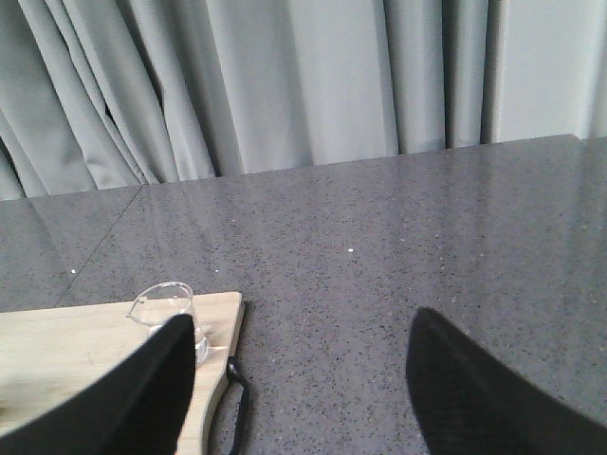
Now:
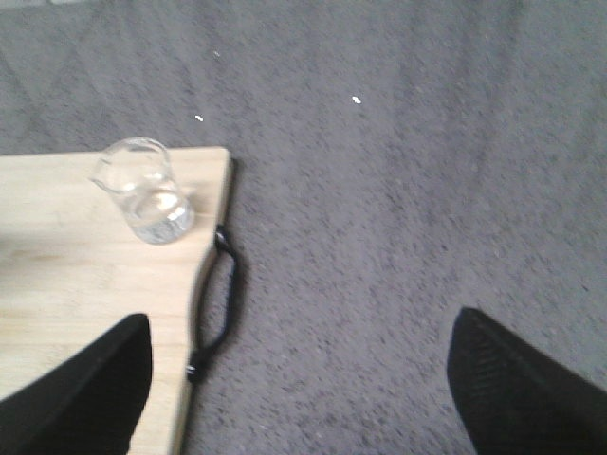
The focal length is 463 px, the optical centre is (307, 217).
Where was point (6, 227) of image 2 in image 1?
[43, 366]
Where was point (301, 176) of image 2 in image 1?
[303, 313]
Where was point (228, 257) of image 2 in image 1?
[238, 386]
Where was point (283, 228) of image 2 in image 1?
[288, 358]
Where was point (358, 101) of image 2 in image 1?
[352, 251]
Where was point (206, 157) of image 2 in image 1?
[222, 300]
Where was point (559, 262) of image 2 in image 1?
[536, 376]
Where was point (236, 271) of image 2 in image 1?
[245, 398]
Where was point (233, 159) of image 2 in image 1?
[245, 302]
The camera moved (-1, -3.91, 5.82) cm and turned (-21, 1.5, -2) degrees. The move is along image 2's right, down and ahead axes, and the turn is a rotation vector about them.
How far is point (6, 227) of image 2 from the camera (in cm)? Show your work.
Match in image 1: (43, 366)
Lens distortion: small
Without the rotation = (43, 366) rotated by (21, -1.5, 2) degrees = (37, 183)
Parallax in y = 183 - 227 = -44 px
Pixels from centre = 183 - 217 = -34 px
Depth = (focal length * move down - pixels from centre * move ahead) / parallax = (463 * (-3.91) - (-34) * 5.82) / (-44) = (-1810.33 - (-197.88)) / (-44) = -1612.45 / (-44) = 36.6 cm
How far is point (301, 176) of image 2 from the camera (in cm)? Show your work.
Match in image 1: (303, 313)
Lens distortion: small
Without the rotation = (303, 313) rotated by (21, -1.5, 2) degrees = (290, 141)
Parallax in y = 141 - 176 = -35 px
Pixels from centre = 141 - 217 = -76 px
Depth = (focal length * move down - pixels from centre * move ahead) / parallax = (463 * (-3.91) - (-76) * 5.82) / (-35) = (-1810.33 - (-442.32)) / (-35) = -1368.01 / (-35) = 39.1 cm
